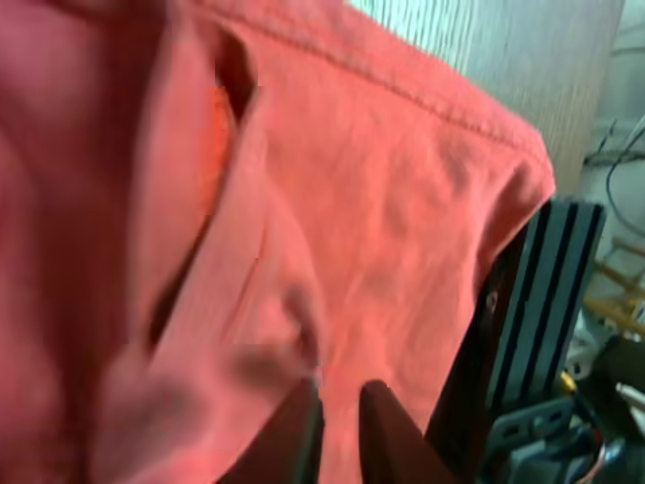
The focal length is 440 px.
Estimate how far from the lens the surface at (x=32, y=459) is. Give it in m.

0.132 m

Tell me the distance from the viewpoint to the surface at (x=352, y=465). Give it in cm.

19.6 cm

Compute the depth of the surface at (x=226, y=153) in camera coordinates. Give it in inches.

5.3 in

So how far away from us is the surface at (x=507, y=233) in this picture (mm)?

196 mm

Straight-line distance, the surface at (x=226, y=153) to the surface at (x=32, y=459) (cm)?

10.7 cm

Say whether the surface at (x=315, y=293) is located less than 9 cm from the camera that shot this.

no

